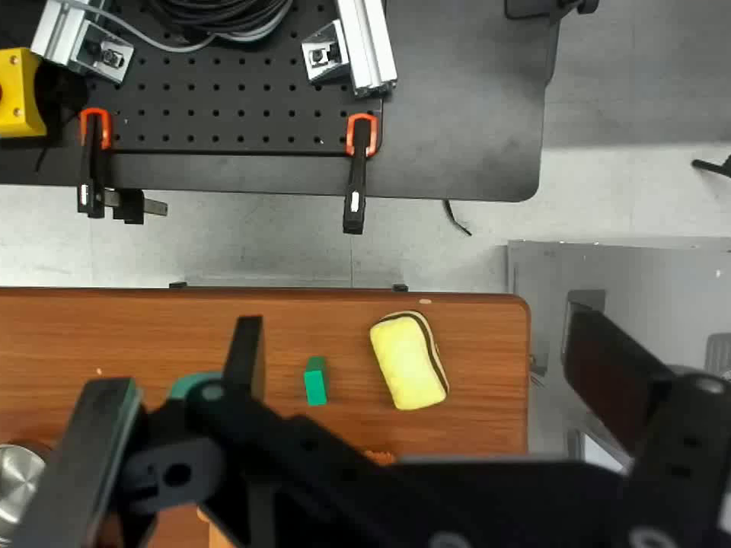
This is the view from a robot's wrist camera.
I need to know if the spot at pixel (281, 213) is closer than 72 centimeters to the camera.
No.
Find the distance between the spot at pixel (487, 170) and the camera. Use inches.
~21.8 inches.
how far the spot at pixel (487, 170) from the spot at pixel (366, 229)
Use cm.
~70.5 centimeters.
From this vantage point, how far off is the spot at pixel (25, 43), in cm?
~53.2 centimeters.
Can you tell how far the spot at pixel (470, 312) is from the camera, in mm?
~512 millimeters.
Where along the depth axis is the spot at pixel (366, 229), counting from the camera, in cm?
~124.9 centimeters.
